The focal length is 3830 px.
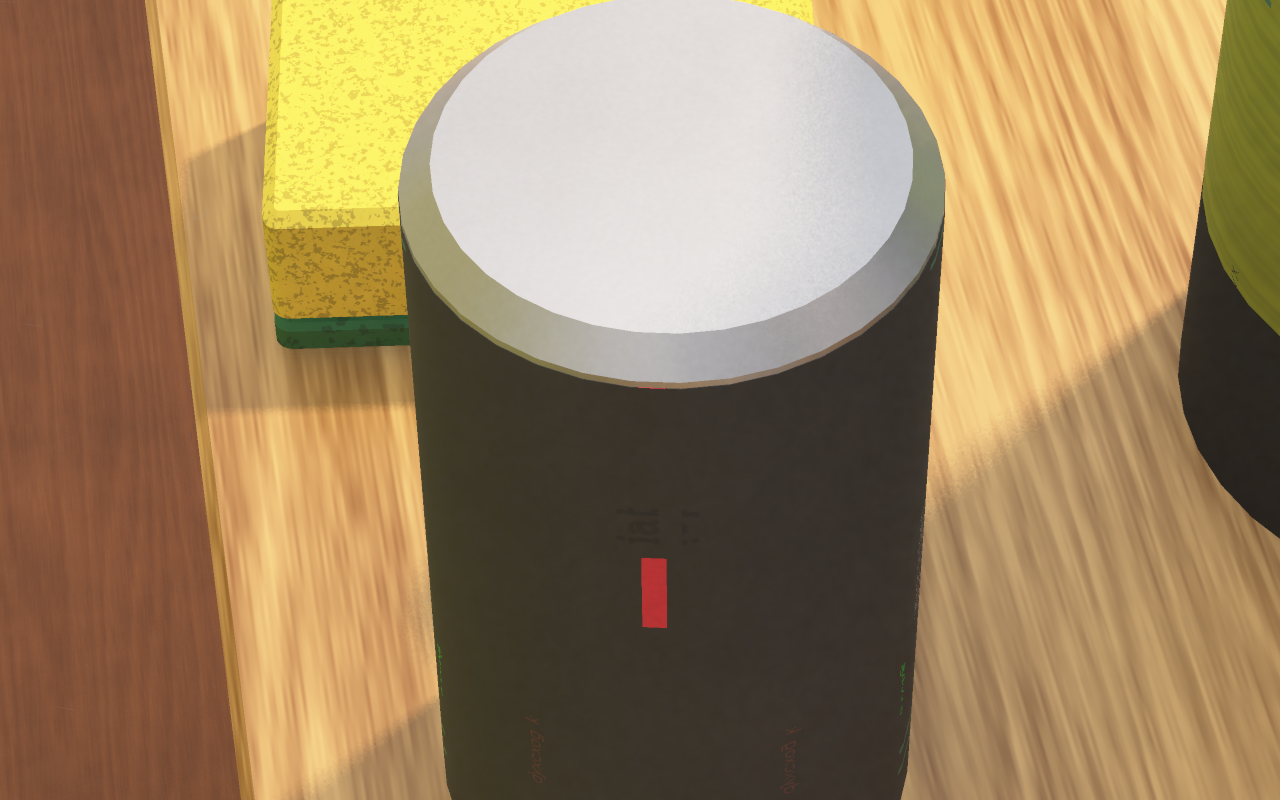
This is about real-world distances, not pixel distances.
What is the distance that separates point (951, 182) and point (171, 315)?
3.531 ft

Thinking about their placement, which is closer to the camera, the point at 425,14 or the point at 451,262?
the point at 451,262

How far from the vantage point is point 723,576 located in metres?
0.466

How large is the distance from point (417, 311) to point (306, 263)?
131 millimetres

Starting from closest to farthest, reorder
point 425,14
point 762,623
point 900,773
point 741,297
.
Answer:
point 741,297
point 762,623
point 900,773
point 425,14

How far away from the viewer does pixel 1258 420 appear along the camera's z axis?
56.5cm

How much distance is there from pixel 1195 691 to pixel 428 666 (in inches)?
4.41

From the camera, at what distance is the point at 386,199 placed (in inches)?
23.03

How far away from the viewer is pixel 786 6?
613 millimetres

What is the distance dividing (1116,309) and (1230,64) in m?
0.076

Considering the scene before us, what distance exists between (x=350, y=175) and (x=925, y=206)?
15.5cm

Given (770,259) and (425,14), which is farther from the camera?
(425,14)

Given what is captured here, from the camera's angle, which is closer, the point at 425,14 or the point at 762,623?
the point at 762,623

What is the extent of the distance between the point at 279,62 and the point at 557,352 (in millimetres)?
178

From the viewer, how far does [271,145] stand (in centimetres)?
59.4

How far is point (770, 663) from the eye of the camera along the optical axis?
482 millimetres

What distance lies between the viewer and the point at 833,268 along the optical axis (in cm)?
44.6

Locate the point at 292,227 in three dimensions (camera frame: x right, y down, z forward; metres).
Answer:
(-0.053, -0.026, 0.584)

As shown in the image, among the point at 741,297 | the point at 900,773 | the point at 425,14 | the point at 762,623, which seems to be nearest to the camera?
the point at 741,297

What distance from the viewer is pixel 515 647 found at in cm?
48.7

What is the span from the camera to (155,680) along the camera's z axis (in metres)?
1.538

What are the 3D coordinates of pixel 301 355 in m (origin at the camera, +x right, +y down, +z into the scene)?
(-0.053, -0.007, 0.604)

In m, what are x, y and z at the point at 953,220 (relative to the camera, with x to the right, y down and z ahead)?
(0.051, -0.029, 0.622)
